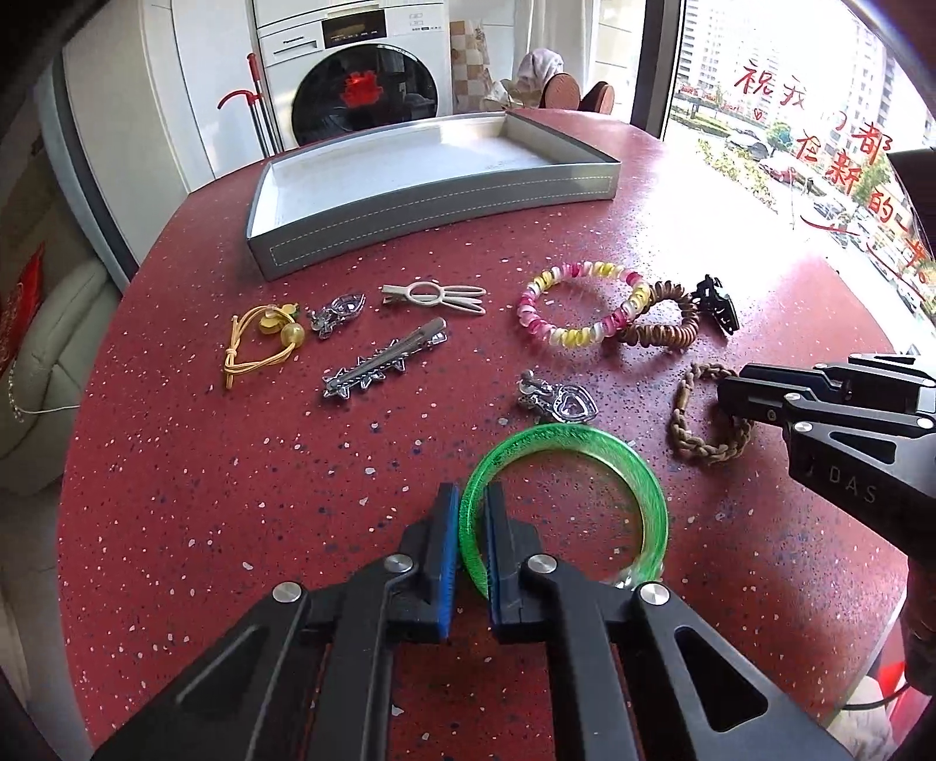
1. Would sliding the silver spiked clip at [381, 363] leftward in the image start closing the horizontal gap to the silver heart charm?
No.
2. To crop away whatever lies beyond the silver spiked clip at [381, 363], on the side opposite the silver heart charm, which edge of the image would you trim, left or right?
Left.
